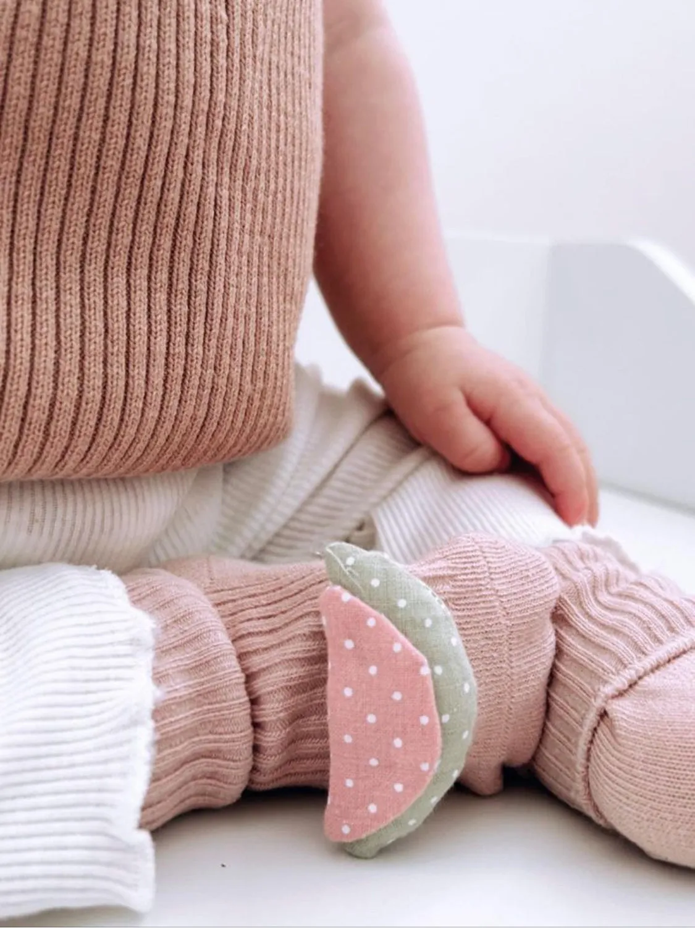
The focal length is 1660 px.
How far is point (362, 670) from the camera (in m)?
0.423
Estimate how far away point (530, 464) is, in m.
0.591
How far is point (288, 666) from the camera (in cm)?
44.1
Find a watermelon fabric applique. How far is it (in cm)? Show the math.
Pixel: (389, 699)
Endpoints: (383, 554), (391, 841)
Span in the image = sqrt((391 - 383)^2 + (841 - 554)^2) = 287 px
Real span ≈ 7.3 cm
Distance from the camera = focal length * real span / span in the image = 1660 * 7.3 / 287 = 42.2 cm
